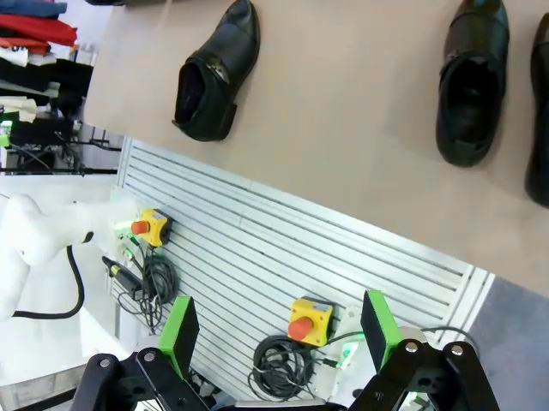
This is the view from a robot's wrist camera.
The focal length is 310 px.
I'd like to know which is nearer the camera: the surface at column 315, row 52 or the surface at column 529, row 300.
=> the surface at column 315, row 52
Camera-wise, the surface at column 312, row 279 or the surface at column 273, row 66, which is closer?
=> the surface at column 273, row 66
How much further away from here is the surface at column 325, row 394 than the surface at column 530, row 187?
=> 0.303 m
